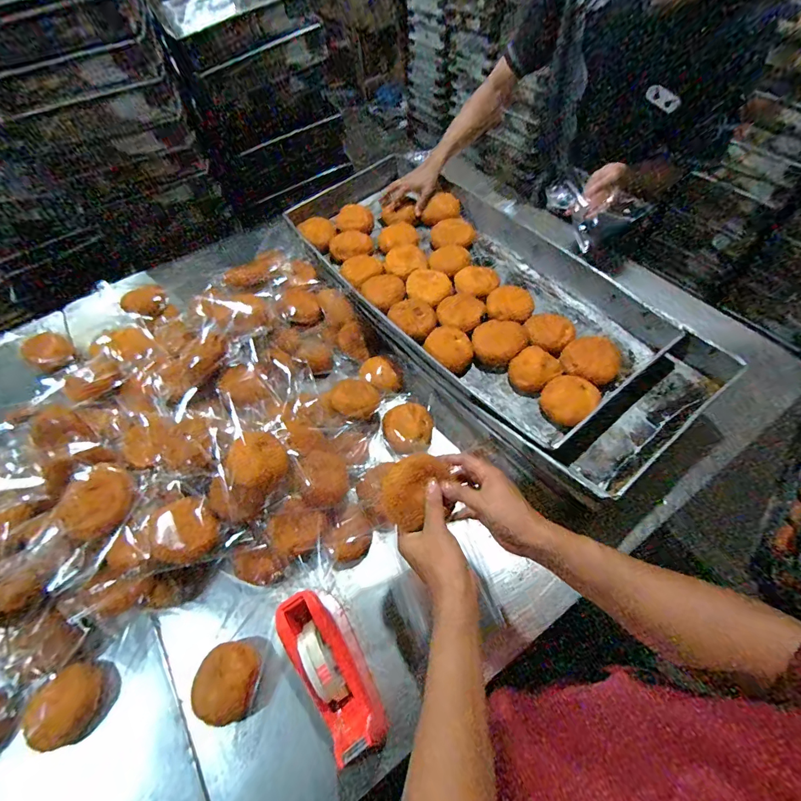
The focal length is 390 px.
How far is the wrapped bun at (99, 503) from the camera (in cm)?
60.1
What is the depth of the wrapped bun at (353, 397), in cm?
73.7
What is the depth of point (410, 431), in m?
0.724
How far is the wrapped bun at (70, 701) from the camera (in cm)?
55.5
